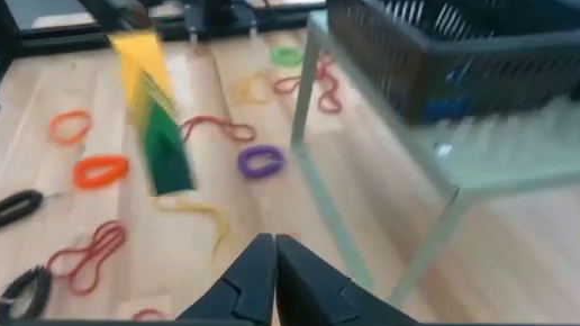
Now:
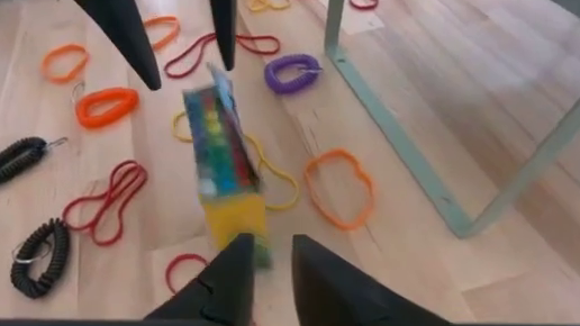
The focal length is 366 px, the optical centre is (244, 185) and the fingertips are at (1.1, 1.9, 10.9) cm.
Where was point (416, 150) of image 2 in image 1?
[351, 243]
